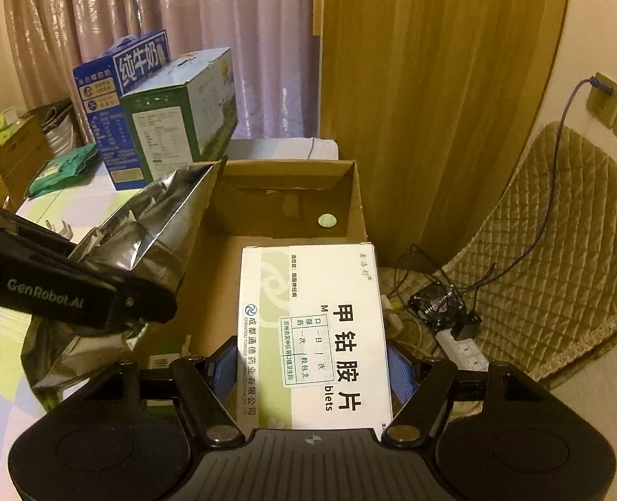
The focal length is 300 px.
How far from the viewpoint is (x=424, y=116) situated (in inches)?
23.13

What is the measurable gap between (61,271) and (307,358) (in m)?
0.11

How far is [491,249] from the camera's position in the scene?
2.111ft

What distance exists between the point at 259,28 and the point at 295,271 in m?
1.38

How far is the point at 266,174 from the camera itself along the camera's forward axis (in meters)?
0.37

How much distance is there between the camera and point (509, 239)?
578 mm

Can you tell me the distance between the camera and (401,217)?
809 mm

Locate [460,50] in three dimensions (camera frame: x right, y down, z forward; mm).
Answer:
(296, -400, 464)

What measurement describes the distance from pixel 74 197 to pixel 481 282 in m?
0.96

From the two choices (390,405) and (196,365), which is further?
(390,405)

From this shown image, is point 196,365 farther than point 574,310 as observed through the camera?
No

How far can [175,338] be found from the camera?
325 millimetres

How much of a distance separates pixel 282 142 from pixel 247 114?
0.92 metres

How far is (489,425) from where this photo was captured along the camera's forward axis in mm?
51

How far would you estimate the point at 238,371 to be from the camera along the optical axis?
122mm

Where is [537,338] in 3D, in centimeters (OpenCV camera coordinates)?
(42.2, 15.5, 43.9)

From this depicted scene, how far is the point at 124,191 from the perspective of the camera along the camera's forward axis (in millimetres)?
546

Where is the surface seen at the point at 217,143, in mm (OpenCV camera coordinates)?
(-176, -210, 560)

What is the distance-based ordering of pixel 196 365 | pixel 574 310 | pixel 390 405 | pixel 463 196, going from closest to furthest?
pixel 196 365 < pixel 390 405 < pixel 574 310 < pixel 463 196

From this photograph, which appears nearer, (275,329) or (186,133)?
(275,329)

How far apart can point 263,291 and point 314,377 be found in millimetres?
46

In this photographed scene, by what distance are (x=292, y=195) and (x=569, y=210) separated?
482 mm

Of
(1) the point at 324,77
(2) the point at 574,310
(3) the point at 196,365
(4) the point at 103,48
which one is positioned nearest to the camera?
(3) the point at 196,365
